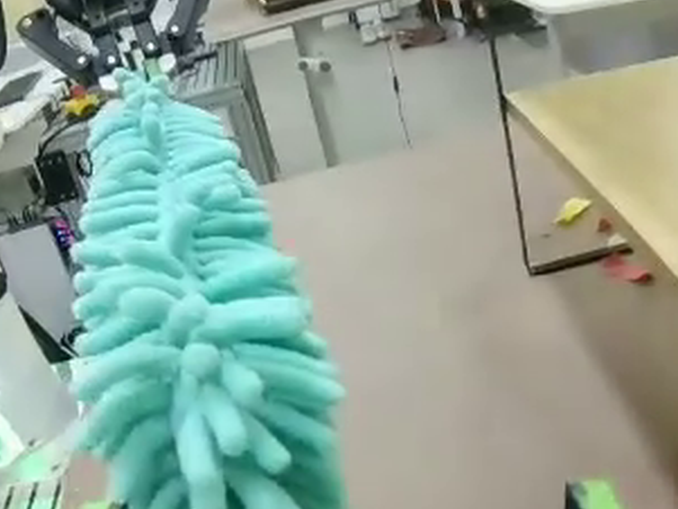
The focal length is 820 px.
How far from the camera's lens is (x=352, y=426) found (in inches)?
22.11

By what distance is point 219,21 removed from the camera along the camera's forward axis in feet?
7.769

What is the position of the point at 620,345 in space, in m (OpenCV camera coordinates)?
(0.206, 0.066, 0.568)

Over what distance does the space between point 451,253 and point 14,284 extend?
2.034 meters

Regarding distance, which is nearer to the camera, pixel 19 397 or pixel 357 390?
pixel 357 390

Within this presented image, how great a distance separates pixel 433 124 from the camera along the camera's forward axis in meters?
3.825

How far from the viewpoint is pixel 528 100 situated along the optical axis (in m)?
0.591

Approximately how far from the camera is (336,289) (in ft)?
2.423

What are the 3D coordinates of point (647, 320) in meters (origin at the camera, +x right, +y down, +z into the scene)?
(0.235, 0.050, 0.588)

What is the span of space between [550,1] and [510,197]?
3.392ft

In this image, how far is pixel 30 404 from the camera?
84.5cm

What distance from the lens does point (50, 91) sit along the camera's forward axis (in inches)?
97.82

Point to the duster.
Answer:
[203, 370]

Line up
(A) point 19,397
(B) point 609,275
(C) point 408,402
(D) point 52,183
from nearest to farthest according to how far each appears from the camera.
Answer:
(C) point 408,402
(B) point 609,275
(A) point 19,397
(D) point 52,183

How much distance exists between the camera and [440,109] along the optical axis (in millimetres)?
4031

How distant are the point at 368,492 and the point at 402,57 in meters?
4.889

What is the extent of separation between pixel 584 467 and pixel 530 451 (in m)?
0.039

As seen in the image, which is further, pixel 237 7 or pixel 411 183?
pixel 237 7
